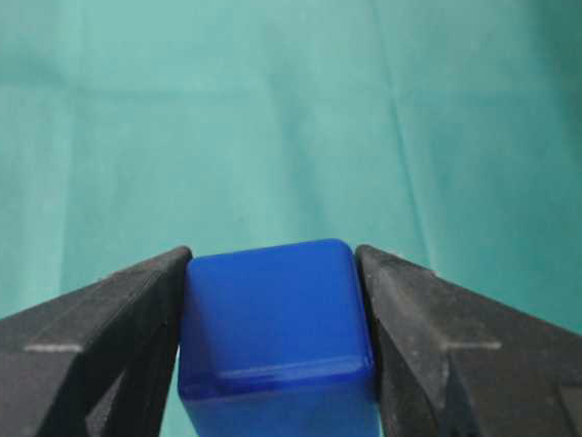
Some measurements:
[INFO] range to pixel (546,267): 459 mm
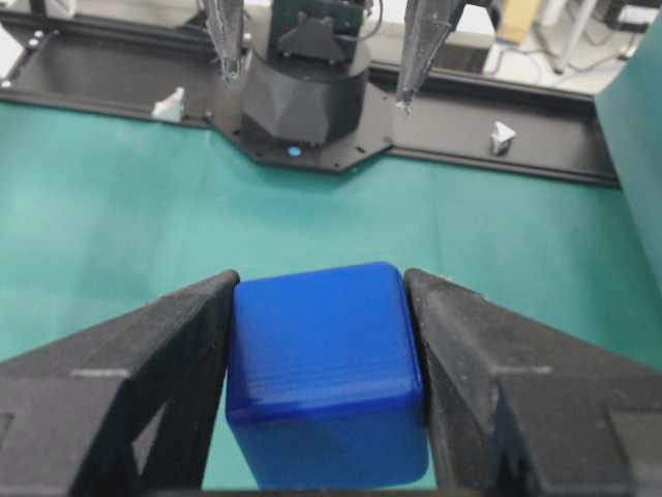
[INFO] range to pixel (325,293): 140 mm
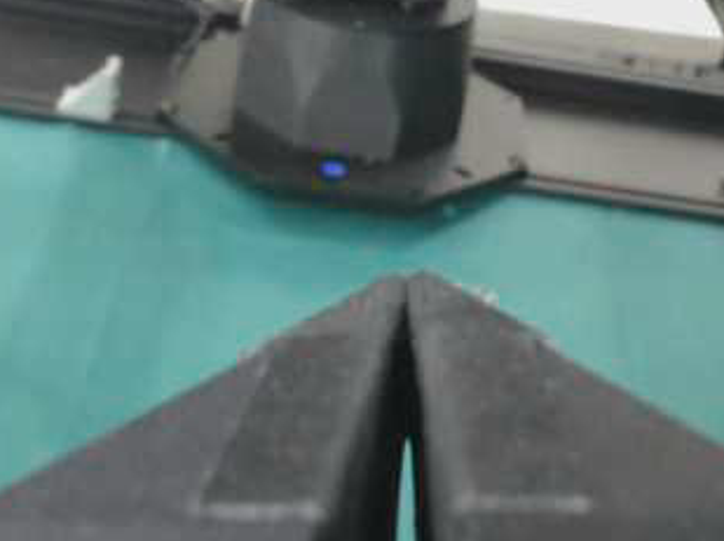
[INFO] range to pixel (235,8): 869 mm
